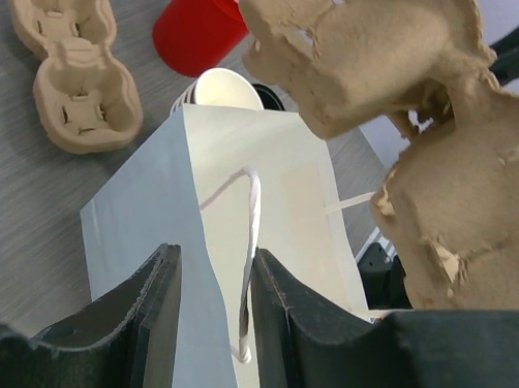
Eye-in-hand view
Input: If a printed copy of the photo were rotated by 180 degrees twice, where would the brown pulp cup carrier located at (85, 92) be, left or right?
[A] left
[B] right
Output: A
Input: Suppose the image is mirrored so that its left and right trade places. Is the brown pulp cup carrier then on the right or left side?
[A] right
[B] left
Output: A
